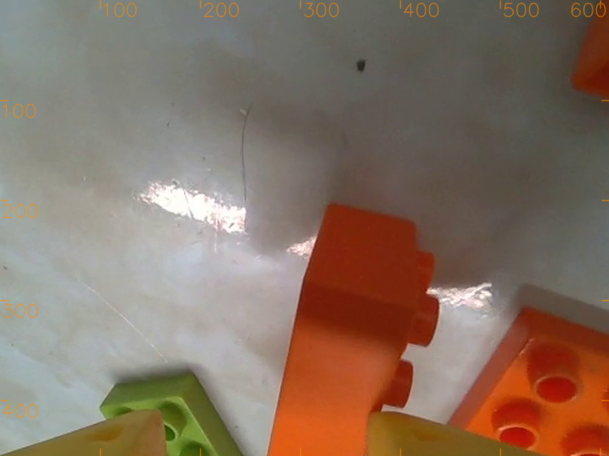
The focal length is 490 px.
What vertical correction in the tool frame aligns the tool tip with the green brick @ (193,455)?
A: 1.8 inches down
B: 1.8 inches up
A
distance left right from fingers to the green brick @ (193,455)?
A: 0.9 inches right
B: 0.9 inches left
B
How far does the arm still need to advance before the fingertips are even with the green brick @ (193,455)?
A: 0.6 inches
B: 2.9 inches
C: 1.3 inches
C
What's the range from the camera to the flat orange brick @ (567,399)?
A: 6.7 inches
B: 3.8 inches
B
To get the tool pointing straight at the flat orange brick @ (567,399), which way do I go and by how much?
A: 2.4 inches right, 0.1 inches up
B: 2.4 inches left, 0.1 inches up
A
